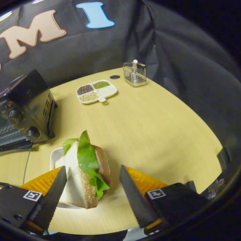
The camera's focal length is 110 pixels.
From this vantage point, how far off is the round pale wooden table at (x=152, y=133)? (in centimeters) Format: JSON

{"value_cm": 27.9}

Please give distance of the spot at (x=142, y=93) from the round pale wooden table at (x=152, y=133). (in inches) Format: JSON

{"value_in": 7.7}

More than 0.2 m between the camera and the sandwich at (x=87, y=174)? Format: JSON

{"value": false}

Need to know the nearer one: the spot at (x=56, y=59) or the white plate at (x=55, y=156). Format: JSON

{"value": "white plate at (x=55, y=156)"}

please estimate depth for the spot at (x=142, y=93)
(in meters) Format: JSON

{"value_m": 0.399}

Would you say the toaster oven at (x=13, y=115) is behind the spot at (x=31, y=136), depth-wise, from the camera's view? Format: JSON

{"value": false}

